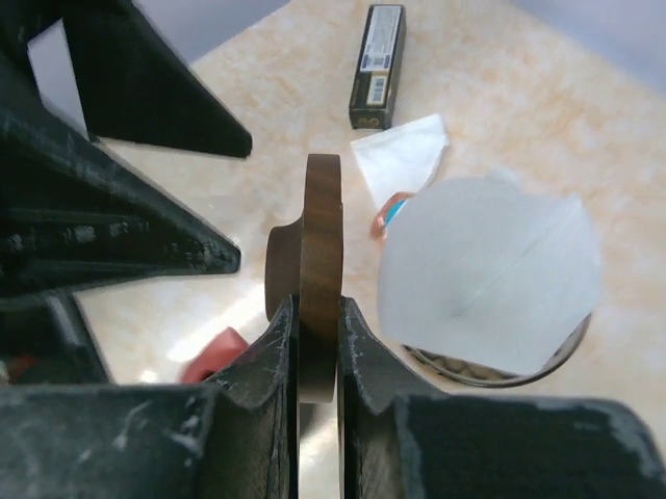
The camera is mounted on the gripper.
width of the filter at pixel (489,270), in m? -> 0.100
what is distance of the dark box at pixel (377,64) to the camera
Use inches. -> 20.1
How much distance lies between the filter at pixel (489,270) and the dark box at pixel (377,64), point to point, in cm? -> 40.2
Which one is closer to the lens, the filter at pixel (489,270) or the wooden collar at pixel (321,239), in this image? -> wooden collar
